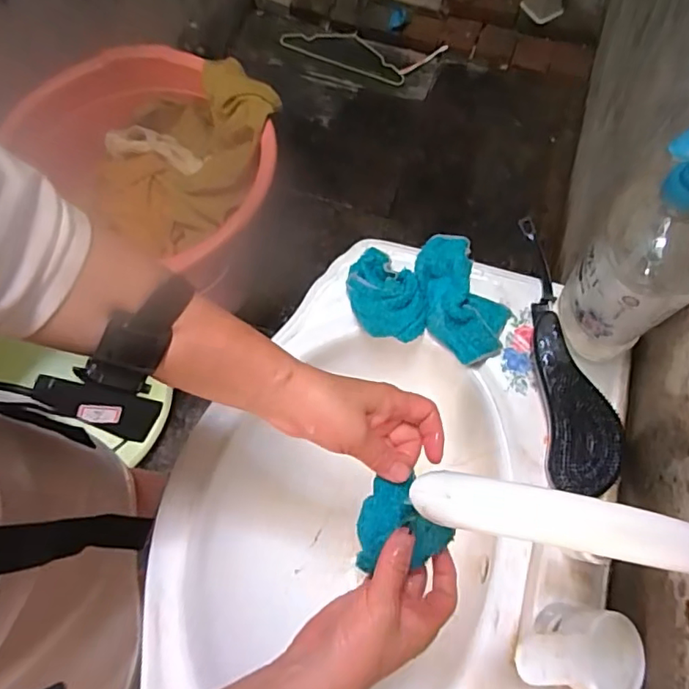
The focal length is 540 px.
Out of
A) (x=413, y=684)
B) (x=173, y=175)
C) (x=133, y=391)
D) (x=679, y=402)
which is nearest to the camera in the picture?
(x=133, y=391)

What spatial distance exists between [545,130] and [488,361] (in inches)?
48.10

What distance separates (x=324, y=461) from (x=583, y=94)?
4.722ft

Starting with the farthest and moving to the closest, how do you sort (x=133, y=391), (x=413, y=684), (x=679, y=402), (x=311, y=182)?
(x=311, y=182) → (x=413, y=684) → (x=679, y=402) → (x=133, y=391)

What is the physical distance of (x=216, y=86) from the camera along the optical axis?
104.6 cm

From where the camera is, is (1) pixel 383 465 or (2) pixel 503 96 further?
(2) pixel 503 96

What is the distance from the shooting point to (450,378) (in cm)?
57.2

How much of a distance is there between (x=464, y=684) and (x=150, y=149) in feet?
3.473

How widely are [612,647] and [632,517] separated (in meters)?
0.232

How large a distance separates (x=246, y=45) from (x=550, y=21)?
3.199 feet

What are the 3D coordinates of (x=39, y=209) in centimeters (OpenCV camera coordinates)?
(-16.4, -7.5, 31.2)

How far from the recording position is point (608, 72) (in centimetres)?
118.2

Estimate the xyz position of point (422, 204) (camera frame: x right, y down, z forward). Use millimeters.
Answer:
(221, -396, 1476)

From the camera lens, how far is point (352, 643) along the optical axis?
358mm

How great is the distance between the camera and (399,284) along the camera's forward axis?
1.830ft

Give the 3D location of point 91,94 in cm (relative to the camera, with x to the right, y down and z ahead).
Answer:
(-49.5, -50.0, 110.1)

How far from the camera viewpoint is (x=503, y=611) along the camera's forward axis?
1.601 feet

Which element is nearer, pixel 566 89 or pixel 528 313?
pixel 528 313

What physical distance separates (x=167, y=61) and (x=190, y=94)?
7.3 cm

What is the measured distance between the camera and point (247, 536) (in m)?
0.590

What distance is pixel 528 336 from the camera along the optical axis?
0.569 metres

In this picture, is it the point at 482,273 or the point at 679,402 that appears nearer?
the point at 679,402

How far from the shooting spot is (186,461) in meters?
0.546
